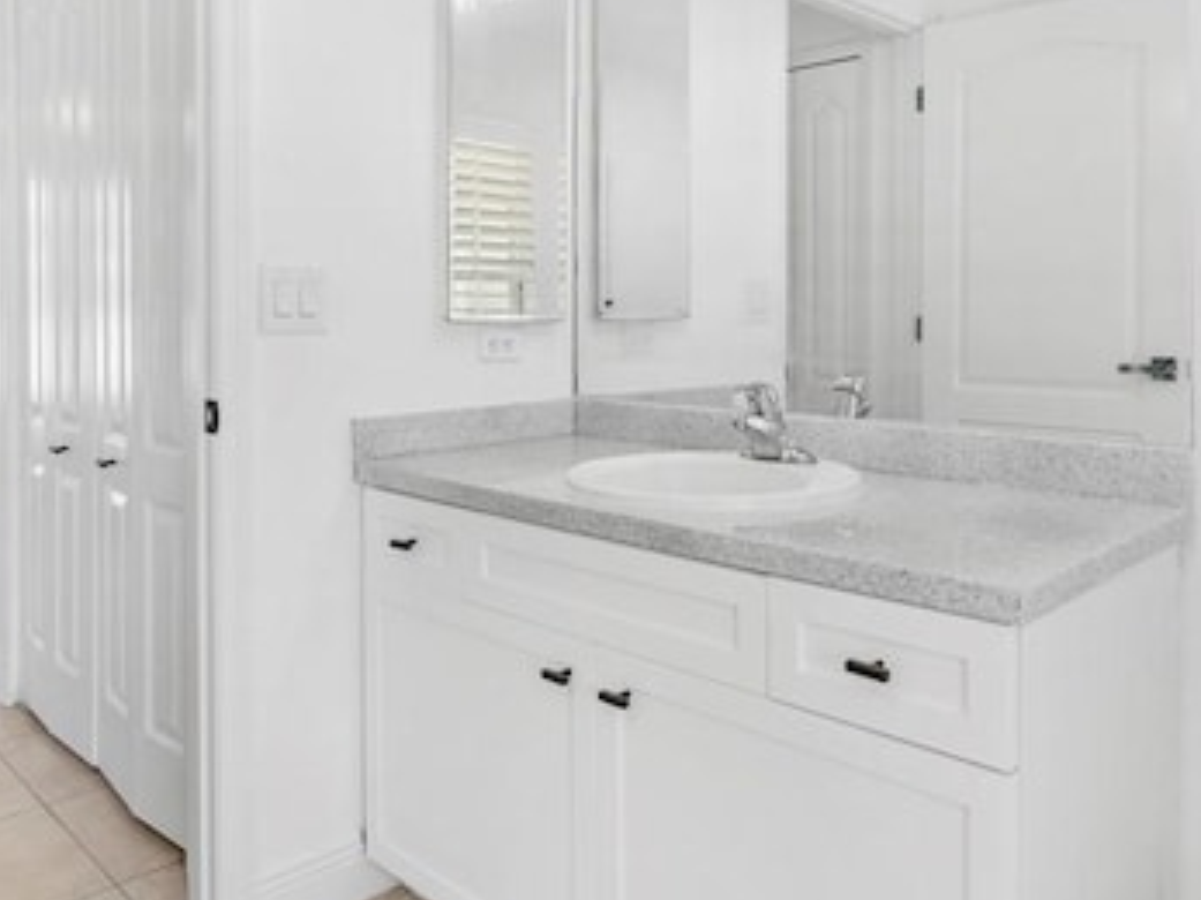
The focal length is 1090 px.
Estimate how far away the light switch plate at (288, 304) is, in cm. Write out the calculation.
Edge pixels: (292, 266), (292, 334)
Physical size ≈ 11.9 cm
Size in pixels = 334 - 266 = 68 px
Depth = focal length · physical size / size in pixels = 1090 · 11.9 / 68 = 190.8 cm
